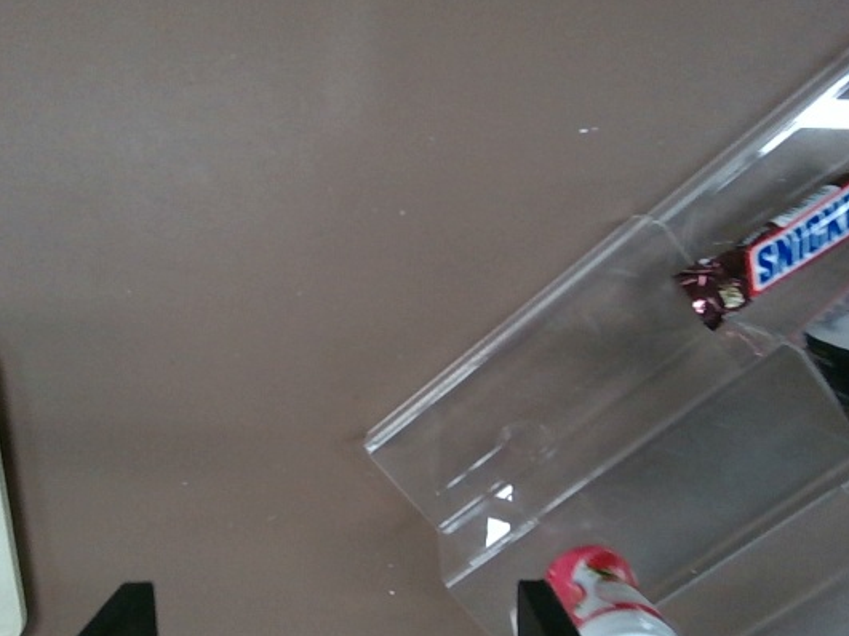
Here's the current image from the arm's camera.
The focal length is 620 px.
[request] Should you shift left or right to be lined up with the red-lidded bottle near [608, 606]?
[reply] right
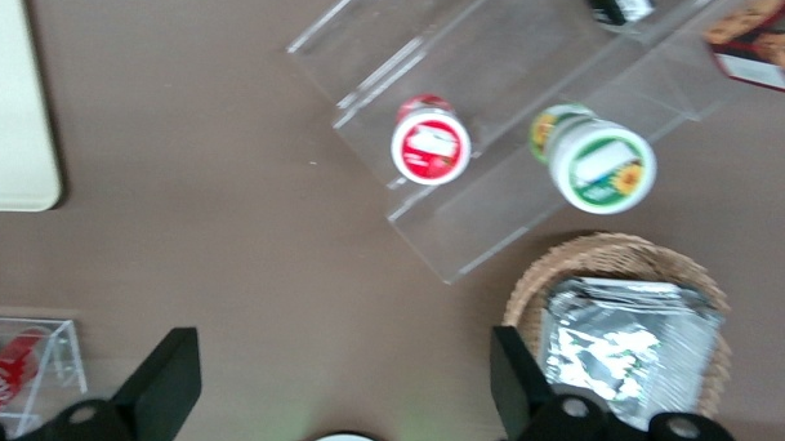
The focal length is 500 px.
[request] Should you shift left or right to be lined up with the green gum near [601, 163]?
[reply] right
